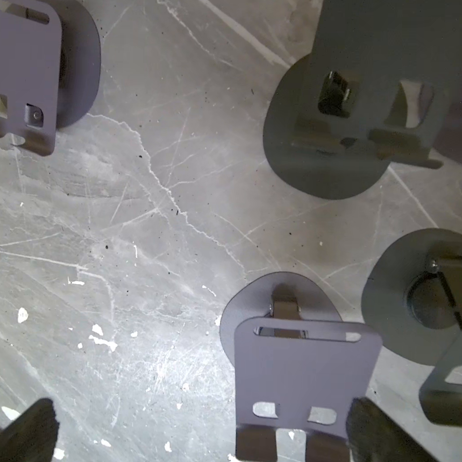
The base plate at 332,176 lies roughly 0.16 meters from the fingertips.
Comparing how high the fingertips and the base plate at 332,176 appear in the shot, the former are lower.
